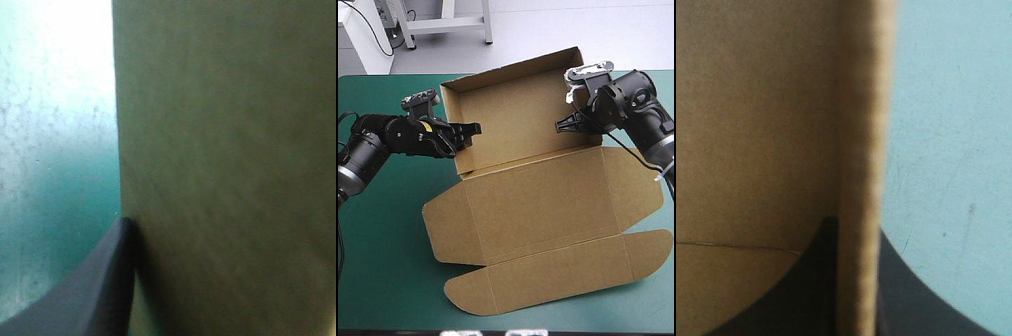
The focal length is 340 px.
[INFO] the teal-green cover at <973, 139> distance to camera (cm): 35.3
[INFO] depth to the spot at <989, 12> (cm): 37.3
[INFO] the teal-green cover at <973, 139>–the spot at <923, 234> distance (cm): 11.0
[INFO] line length the spot at <927, 289> to the spot at <898, 117> (cm): 28.4
[INFO] spatial distance the spot at <930, 220> to the spot at <949, 16> (cm): 21.8
[INFO] measured distance the spot at <989, 12> to the spot at <932, 182> (cm): 20.1
[INFO] the spot at <898, 117> minus the spot at <927, 289> depth (cm): 27.0
